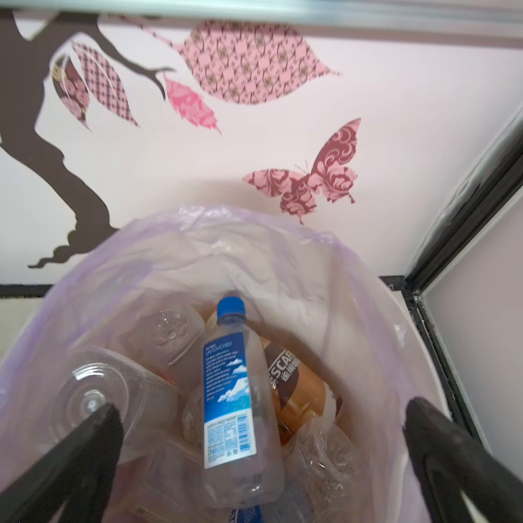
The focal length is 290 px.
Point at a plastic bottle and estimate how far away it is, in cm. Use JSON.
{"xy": [243, 454], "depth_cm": 21.0}
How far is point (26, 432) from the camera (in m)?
0.172
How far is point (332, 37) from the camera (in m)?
0.301
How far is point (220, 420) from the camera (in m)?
0.222
